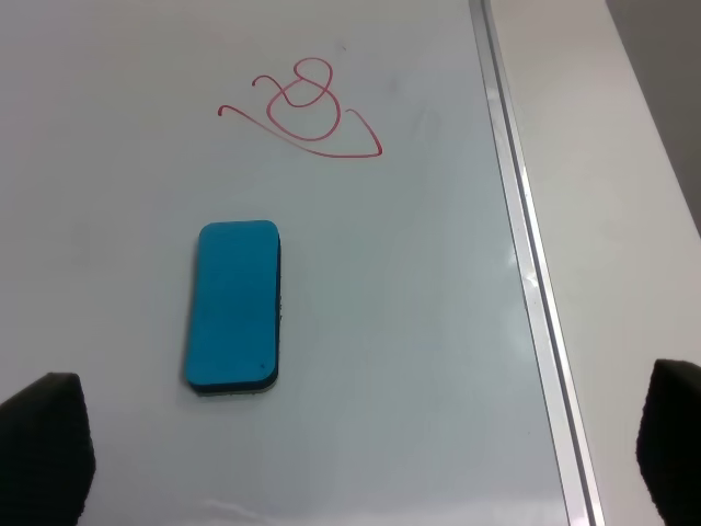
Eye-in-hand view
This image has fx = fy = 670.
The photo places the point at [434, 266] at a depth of forty-eight centimetres.
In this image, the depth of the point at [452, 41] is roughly sixty-six centimetres.
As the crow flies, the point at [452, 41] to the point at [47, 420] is sixty-three centimetres.
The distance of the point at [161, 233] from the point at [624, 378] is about thirty-four centimetres.
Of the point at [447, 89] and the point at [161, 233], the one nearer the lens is the point at [161, 233].
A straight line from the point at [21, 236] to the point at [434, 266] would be thirty-one centimetres long.
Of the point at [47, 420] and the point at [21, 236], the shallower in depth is the point at [47, 420].
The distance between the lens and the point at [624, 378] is forty-three centimetres.
